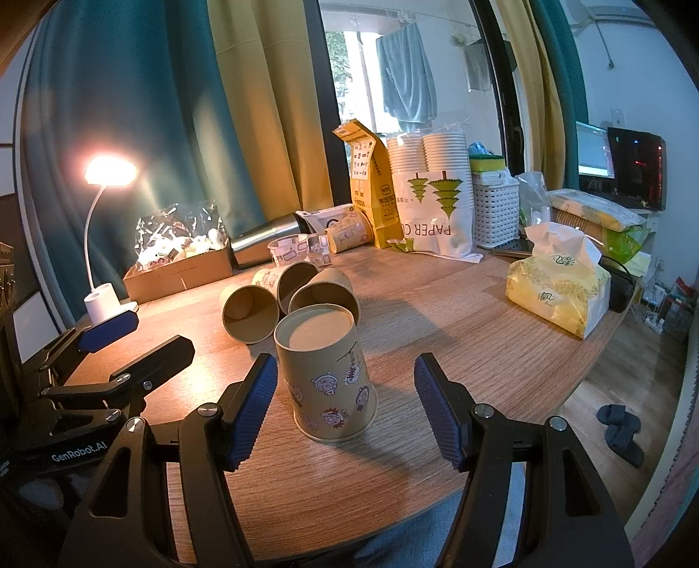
[request] I want to know how far the yellow tissue pack at x=564, y=289 is from the paper cup at x=323, y=373. (in mm) Tell me briefly.
[reply] Somewhere around 258 millimeters.
[request] How broad is the paper cup at x=323, y=373 in mm? Tell me briefly.
[reply] That'd be about 53 millimeters.
[request] Which is nearest the camera out of the yellow tissue pack at x=564, y=289 and the paper cup at x=323, y=373? Tell me briefly.
[reply] The paper cup is closest.
